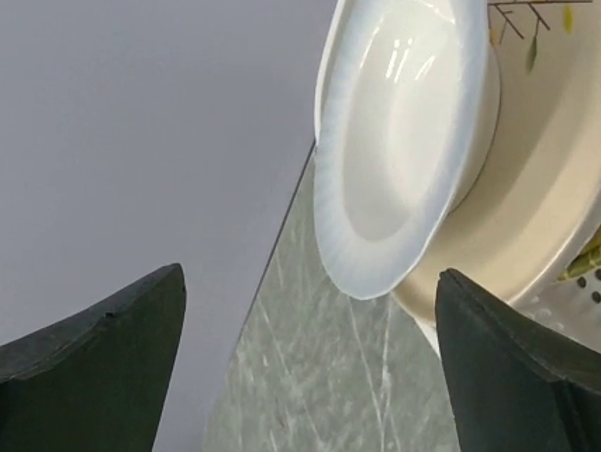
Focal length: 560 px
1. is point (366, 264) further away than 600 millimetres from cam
Nope.
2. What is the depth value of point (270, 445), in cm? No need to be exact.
~70 centimetres.
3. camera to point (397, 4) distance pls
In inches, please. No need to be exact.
~11 inches.
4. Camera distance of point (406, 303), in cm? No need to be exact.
~28 centimetres.
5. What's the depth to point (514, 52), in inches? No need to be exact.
~9 inches.
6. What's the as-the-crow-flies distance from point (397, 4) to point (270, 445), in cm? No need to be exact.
~58 centimetres.
